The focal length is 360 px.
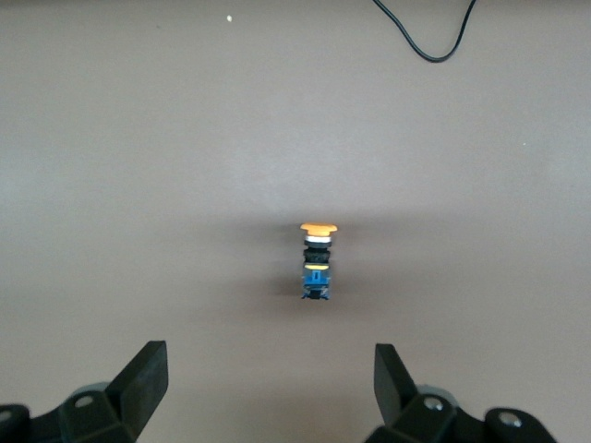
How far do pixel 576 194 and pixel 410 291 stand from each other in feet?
0.699

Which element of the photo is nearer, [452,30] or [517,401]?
[452,30]

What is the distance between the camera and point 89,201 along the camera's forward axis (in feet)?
1.356

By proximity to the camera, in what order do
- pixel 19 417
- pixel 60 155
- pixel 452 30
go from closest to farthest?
pixel 19 417, pixel 452 30, pixel 60 155

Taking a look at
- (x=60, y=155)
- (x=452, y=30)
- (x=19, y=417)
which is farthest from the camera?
(x=60, y=155)

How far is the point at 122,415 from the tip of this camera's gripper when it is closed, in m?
0.068

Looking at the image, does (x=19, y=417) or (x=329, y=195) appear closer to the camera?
(x=19, y=417)

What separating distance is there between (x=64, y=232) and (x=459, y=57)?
491 millimetres

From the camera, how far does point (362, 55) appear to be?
39.0 cm

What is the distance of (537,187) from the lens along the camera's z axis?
39.5 centimetres

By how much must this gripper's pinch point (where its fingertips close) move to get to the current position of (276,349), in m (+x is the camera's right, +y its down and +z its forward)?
(-0.014, 0.090, 0.258)

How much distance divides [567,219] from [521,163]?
8.2 centimetres

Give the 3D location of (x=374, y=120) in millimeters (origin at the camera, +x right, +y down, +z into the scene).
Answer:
(85, -114, 395)

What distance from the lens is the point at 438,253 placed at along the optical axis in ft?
1.331

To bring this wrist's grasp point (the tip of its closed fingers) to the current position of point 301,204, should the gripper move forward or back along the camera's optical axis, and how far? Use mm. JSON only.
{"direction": "forward", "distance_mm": 242}

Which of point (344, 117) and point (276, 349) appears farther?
point (276, 349)

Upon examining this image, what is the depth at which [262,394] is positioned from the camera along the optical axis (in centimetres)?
42.7

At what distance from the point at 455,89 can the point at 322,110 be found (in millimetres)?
147

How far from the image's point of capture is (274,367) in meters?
0.424

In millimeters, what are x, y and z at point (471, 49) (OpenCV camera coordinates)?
(189, -189, 385)

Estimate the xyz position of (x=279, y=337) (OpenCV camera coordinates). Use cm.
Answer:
(-2.2, 13.5, 42.0)

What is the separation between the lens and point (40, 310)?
42.7 cm

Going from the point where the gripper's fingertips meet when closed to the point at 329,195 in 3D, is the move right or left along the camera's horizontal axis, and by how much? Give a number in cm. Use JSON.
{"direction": "right", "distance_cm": 4.6}

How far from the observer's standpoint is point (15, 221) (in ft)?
1.372

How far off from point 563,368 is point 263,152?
42.8cm

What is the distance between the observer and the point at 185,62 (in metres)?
0.396

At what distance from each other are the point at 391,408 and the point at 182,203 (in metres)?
0.344
